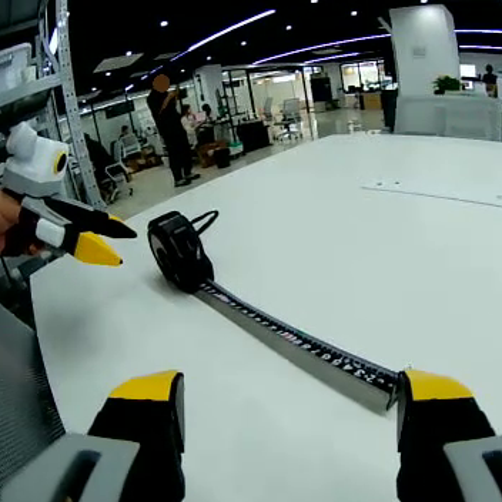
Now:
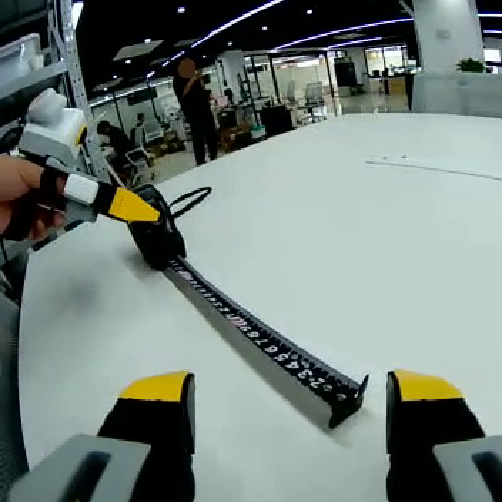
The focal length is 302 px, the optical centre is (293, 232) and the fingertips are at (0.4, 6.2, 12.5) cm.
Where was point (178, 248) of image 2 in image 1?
[207, 272]
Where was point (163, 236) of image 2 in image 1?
[192, 261]
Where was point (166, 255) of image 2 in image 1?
[196, 280]
